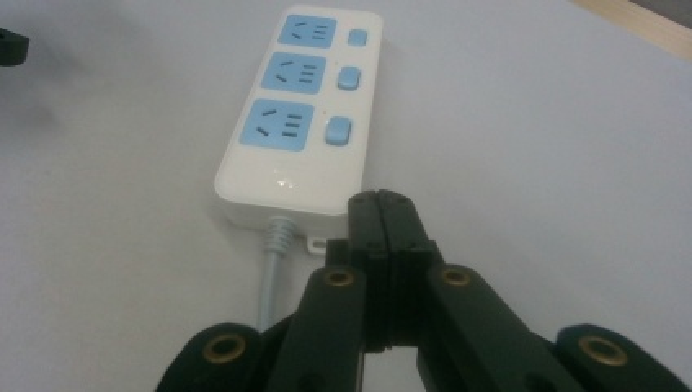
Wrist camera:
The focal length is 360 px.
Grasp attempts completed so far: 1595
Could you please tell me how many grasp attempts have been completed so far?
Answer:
So far, 1595 grasp attempts have been completed.
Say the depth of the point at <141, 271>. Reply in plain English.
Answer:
0.176m, roughly.
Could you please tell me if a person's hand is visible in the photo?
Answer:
No, there is no person's hand visible in the photo.
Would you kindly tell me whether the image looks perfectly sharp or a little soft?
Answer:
The image looks a little soft and hazy.
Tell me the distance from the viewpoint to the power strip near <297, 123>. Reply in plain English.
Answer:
0.192m, roughly.
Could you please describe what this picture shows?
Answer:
A white power strip with three light blue socket panels and matching switches lies on a pale surface, with a dark gripper in the foreground.
